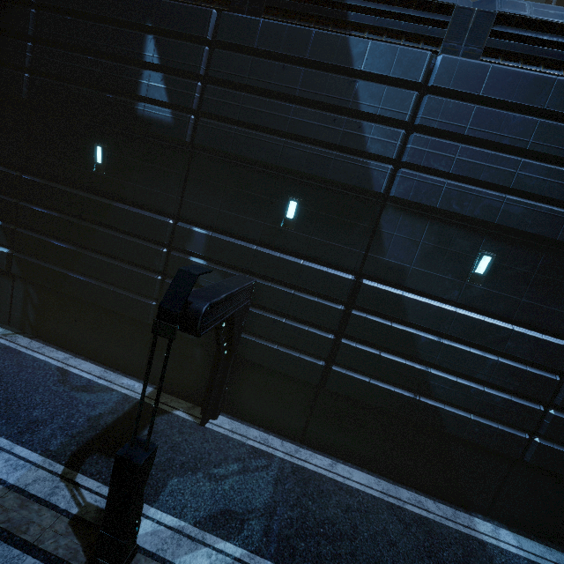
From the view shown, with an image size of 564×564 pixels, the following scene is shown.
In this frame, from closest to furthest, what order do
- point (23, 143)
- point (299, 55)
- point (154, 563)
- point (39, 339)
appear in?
point (154, 563)
point (299, 55)
point (23, 143)
point (39, 339)

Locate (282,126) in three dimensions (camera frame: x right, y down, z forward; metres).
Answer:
(0.01, -4.39, 7.96)

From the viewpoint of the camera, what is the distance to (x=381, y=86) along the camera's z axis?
738 cm

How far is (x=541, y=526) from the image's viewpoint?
8.44m

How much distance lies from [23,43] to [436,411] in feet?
56.4

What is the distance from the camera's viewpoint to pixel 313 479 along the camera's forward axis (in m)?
8.25

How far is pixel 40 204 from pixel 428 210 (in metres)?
12.7

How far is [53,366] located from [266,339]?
7466mm

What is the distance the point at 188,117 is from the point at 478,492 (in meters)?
14.4

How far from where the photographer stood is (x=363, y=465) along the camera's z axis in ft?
30.1

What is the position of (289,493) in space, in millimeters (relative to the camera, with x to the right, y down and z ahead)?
(202, 5707, 7594)

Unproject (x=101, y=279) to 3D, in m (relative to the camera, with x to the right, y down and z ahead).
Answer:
(-6.25, -0.08, 9.77)

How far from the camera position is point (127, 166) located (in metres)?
9.20

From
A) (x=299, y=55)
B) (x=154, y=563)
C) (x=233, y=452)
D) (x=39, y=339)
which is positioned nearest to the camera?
(x=154, y=563)

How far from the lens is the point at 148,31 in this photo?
8391 mm

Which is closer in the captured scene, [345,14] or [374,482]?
[345,14]

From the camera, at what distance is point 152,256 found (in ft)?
30.4

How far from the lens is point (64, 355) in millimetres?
10406

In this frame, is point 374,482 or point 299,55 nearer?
point 299,55

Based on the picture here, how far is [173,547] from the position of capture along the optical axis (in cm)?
571

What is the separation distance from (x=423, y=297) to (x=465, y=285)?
3.77 feet

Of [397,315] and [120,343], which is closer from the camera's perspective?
[397,315]

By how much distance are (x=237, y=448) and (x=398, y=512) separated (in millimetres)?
4934
